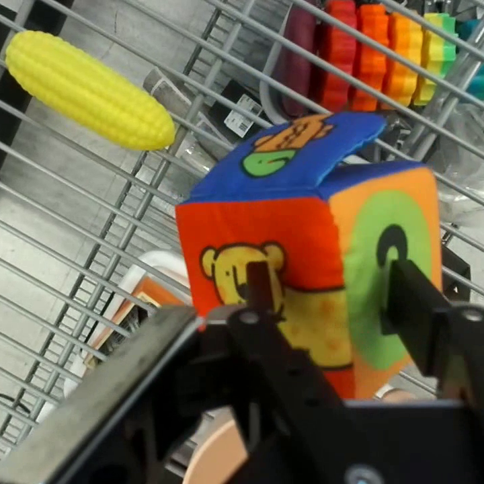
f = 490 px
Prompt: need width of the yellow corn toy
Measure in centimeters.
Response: Just about 3.1cm.

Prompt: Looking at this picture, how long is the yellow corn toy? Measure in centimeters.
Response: 8.9cm end to end.

